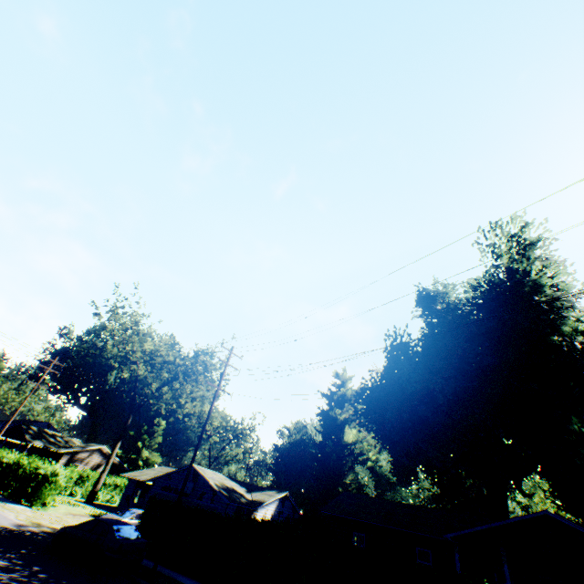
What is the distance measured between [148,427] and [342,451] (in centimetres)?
4963

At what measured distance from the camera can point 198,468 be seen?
29.4m

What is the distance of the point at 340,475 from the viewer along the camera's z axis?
39531mm

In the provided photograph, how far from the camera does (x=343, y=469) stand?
40562 millimetres

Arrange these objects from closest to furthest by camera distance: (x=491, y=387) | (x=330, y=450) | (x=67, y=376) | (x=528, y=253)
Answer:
(x=491, y=387), (x=528, y=253), (x=330, y=450), (x=67, y=376)

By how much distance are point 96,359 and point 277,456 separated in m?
51.4

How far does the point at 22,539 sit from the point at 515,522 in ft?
89.1

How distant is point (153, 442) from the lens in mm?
64812

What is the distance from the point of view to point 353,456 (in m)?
40.2

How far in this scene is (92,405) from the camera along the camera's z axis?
70.6 metres

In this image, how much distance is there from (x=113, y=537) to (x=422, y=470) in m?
31.4

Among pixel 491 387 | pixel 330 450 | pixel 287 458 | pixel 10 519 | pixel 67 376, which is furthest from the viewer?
pixel 67 376

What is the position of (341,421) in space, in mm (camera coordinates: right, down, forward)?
(7419, 19263, 43562)

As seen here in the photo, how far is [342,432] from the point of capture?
42.9m

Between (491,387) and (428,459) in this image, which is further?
(428,459)

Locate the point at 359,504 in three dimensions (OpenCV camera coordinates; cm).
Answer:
(643, 2007, 2762)

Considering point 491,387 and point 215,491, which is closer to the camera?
point 491,387

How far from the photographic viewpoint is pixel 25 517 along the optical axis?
19.0 m

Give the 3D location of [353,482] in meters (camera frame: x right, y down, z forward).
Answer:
(8.56, 26.43, 40.56)

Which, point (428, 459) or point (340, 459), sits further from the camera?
point (340, 459)

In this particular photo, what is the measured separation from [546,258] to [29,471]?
49.6m

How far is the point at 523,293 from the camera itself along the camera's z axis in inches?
930

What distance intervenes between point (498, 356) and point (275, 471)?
2045 inches
